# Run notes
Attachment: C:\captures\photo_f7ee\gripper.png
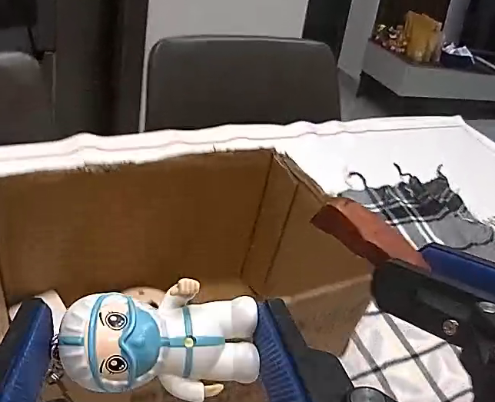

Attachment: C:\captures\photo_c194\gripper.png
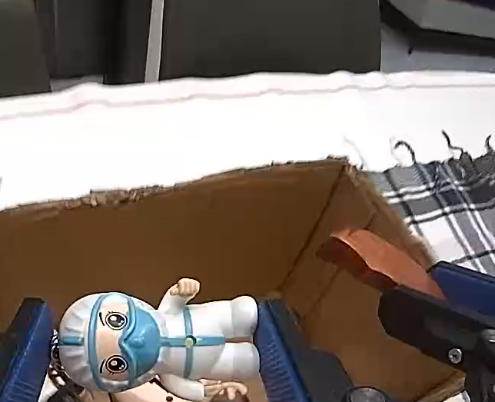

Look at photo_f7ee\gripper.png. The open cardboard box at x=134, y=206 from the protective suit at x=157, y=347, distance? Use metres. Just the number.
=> 0.252
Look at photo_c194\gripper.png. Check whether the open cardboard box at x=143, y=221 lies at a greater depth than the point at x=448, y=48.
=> no
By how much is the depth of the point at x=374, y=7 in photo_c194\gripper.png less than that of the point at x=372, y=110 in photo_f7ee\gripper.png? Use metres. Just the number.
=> 2.101
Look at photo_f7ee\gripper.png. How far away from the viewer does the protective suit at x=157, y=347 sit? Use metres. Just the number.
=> 0.108
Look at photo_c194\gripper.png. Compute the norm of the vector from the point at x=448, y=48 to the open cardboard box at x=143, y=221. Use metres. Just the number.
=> 2.898
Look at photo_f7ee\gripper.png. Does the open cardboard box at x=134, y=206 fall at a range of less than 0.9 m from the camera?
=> yes
